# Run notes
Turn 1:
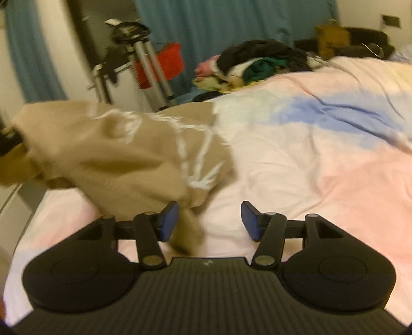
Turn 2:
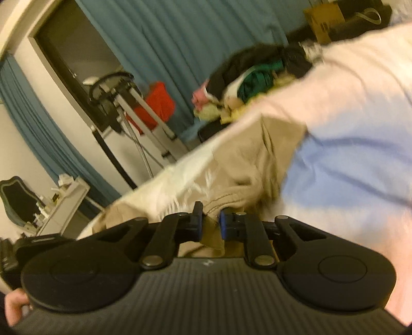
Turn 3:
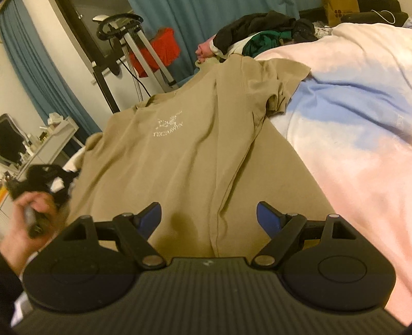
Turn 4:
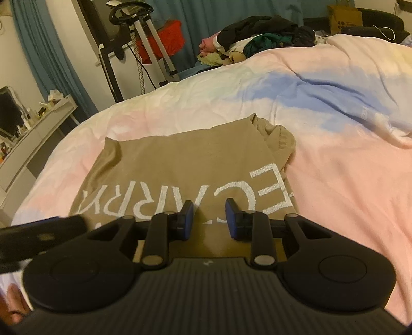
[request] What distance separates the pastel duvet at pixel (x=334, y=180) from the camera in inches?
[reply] I'd say 6 inches.
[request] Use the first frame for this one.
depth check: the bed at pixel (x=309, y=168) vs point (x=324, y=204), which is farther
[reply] The bed at pixel (x=309, y=168) is the more distant one.
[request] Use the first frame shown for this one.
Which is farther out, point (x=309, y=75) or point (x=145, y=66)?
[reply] Point (x=145, y=66) lies farther out.
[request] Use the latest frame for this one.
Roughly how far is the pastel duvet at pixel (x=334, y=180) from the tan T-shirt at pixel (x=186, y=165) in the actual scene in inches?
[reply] ~6 inches
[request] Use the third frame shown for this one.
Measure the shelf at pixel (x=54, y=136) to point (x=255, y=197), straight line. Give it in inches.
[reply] The distance is about 63 inches.
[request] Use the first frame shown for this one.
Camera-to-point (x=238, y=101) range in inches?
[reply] Roughly 18 inches.
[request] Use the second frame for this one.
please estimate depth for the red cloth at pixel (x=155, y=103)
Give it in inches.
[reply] Roughly 40 inches.
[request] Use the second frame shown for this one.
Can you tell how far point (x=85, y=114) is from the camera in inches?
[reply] 57 inches.
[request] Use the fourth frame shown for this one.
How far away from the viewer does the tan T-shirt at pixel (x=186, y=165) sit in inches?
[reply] 8 inches from the camera.
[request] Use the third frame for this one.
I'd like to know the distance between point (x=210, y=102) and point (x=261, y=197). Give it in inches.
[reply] They're about 8 inches apart.
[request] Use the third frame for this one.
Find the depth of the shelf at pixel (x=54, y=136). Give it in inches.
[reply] It's 44 inches away.
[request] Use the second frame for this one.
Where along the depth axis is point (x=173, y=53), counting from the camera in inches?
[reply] The camera is 46 inches from point (x=173, y=53).
